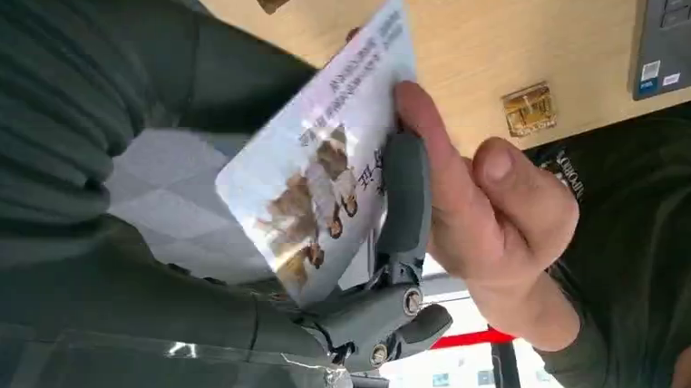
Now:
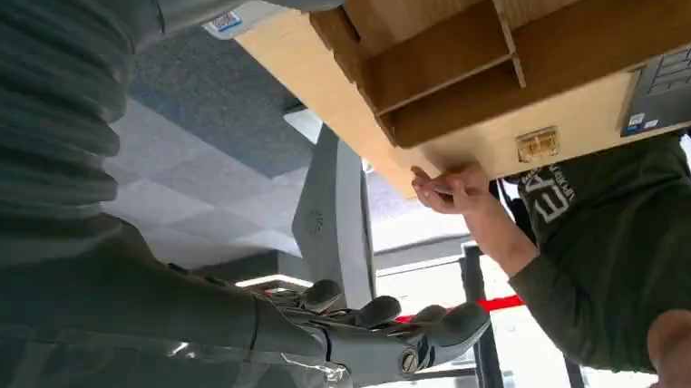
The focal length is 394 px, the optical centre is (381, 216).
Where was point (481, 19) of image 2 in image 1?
out of view
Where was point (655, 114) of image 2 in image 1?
[674, 63]
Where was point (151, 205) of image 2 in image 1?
[169, 217]
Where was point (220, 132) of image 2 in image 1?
[233, 143]
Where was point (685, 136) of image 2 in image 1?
out of view
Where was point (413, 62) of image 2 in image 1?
out of view
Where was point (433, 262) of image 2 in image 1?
[456, 294]
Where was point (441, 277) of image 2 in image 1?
[463, 311]
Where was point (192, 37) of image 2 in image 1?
hidden
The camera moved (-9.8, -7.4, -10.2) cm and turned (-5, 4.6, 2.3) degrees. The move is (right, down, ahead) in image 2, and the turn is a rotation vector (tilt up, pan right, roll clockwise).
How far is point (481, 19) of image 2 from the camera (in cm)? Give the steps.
Same point in image 1: out of view, so can't triangulate
Depth ≈ 25.7 cm
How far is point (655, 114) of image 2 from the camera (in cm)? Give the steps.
Same point in image 1: (674, 63)
Lens distortion: small
With the camera's turn undone = (674, 63) rotated by (5, -4.6, -2.3) degrees = (631, 21)
Parallax in y = 21 - 114 = -93 px
Pixels from centre = 21 - 216 = -195 px
Depth = (focal length · move down - pixels from centre · move ahead) / parallax = (394 · (-7.4) - (-195) · (-10.2)) / (-93) = (-2915.6 - 1989) / (-93) = -4904.6 / (-93) = 52.7 cm
